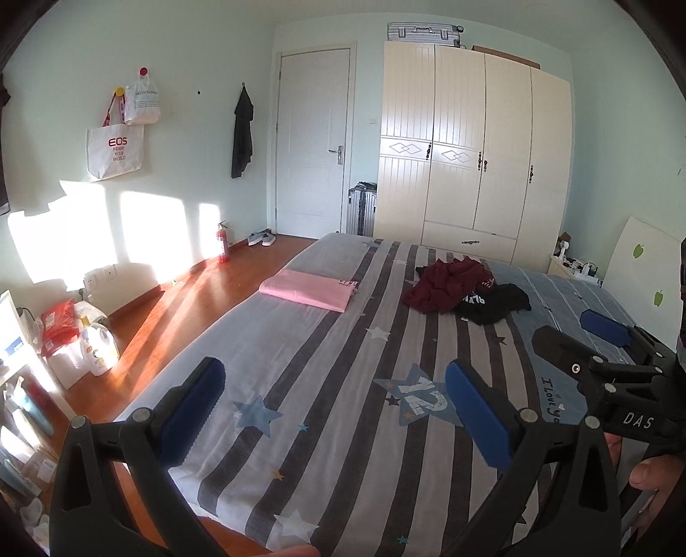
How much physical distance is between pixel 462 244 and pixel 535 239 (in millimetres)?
654

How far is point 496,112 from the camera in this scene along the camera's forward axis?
1.39 m

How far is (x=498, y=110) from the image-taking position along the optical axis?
137.4 centimetres

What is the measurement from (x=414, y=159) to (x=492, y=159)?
0.62 metres

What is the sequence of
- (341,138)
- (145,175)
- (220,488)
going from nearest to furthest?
(220,488) → (145,175) → (341,138)

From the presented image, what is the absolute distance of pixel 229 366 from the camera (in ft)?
1.90

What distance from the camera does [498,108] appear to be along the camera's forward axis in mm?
1367

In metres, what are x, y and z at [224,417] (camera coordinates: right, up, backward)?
(-0.227, -0.280, -0.444)

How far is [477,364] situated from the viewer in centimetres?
61.0

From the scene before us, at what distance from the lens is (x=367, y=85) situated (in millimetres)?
2088

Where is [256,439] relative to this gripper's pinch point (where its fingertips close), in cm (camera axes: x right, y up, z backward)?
(-15.0, -26.7, -27.9)

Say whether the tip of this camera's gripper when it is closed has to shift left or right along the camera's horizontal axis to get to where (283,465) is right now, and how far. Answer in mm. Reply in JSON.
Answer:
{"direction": "left", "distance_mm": 93}

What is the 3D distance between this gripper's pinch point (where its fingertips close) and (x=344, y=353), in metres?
0.54

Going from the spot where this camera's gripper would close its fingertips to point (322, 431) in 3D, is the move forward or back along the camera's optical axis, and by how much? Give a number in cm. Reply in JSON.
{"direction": "forward", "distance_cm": 31.0}

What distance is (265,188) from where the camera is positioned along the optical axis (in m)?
2.84

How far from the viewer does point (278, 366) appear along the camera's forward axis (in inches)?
23.46

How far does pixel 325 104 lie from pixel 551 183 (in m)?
2.26

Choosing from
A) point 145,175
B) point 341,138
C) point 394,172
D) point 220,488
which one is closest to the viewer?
point 220,488

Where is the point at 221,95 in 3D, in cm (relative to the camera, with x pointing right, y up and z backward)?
(-103.4, 164.2, -175.6)

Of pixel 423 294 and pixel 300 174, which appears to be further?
pixel 300 174

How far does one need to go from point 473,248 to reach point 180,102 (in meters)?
2.57

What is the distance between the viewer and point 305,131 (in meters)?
2.49

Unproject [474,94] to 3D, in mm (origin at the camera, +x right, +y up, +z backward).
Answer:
(1028, 1379, -1387)

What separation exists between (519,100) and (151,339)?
3.02 m

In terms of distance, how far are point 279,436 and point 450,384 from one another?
437 millimetres

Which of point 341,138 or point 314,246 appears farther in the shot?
point 341,138

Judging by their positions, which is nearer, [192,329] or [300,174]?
[192,329]
